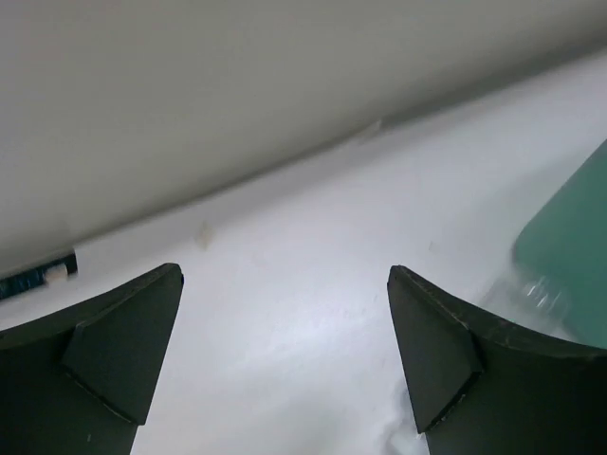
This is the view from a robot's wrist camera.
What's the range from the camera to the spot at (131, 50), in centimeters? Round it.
29 centimeters
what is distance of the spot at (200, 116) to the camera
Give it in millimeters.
370 millimeters
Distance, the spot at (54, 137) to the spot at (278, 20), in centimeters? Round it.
22 centimeters
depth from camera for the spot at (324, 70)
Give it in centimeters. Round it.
39 centimeters
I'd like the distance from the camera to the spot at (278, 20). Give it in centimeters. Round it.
32 centimeters
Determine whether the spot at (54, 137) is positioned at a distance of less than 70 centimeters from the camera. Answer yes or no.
Yes
